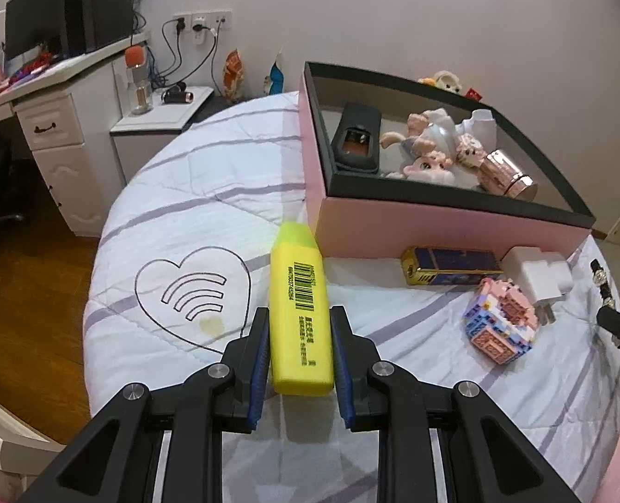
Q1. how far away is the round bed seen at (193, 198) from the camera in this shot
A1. Approximately 0.18 m.

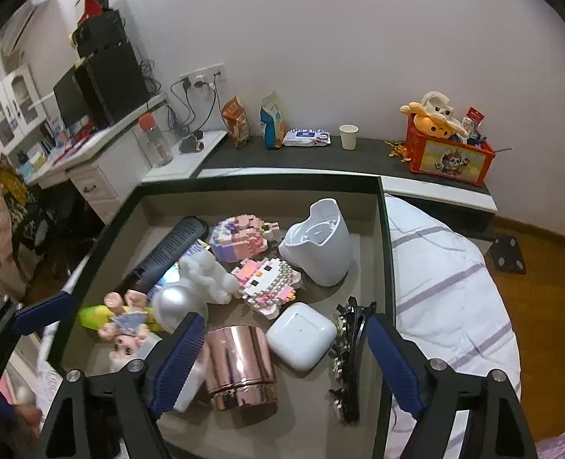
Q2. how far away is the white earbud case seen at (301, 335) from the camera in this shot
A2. Approximately 0.15 m.

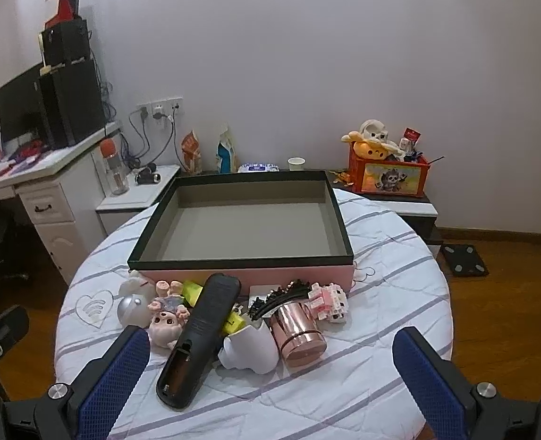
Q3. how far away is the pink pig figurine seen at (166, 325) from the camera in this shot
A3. Approximately 0.29 m.

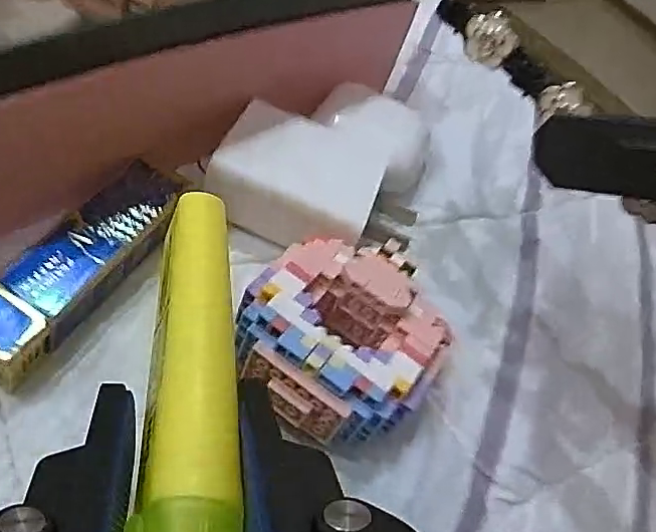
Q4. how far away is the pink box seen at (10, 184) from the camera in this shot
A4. Approximately 0.15 m.

